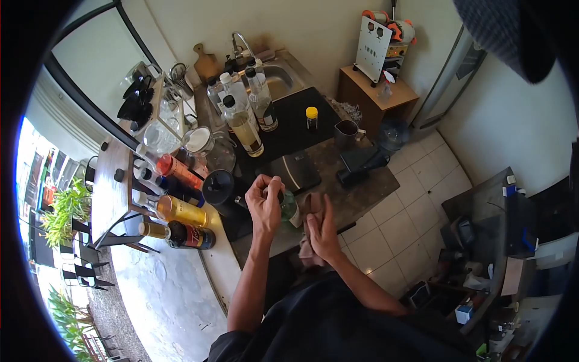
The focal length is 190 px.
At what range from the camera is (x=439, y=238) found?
1201 millimetres

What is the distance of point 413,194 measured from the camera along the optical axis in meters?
1.36

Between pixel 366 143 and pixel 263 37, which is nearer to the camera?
pixel 366 143

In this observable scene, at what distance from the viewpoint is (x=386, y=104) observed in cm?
103.1

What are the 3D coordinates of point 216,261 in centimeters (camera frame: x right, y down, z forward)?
(-27.9, 25.5, 52.4)

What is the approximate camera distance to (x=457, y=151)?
52.65 inches

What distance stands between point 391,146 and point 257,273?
141.7 cm

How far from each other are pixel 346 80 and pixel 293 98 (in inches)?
28.20

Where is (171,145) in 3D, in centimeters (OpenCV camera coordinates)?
(-44.2, -12.8, 50.9)

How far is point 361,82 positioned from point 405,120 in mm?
414

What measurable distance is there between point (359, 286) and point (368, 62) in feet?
4.09

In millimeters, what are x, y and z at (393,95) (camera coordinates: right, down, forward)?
(622, -593, 1030)

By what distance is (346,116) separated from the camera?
2.302 ft

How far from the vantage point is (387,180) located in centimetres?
59.4

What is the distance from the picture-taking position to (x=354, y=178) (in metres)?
0.59

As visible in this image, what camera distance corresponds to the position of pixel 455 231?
1.01m

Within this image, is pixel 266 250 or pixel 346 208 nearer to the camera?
pixel 266 250

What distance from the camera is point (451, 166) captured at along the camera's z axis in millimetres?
1389

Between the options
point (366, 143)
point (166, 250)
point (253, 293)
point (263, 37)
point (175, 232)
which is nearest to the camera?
point (253, 293)

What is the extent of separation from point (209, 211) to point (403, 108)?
130.9 centimetres

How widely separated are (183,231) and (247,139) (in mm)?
338

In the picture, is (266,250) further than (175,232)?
No

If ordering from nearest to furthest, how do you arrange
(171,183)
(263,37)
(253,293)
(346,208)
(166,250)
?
(253,293), (171,183), (346,208), (263,37), (166,250)
